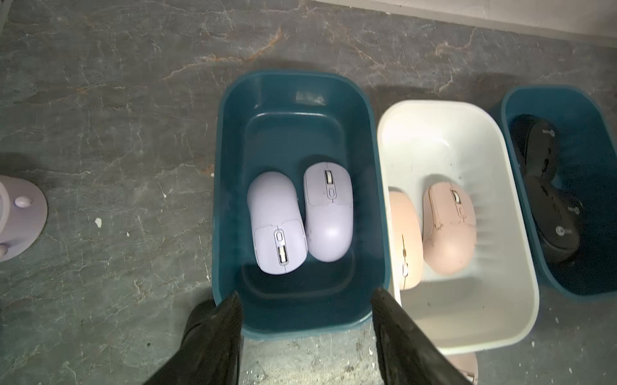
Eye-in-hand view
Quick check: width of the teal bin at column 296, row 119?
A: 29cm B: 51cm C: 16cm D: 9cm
C: 16cm
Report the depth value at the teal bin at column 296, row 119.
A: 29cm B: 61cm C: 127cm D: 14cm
A: 29cm
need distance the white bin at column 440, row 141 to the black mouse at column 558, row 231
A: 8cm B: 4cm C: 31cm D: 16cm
D: 16cm
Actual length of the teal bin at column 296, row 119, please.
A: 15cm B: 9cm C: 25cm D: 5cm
C: 25cm
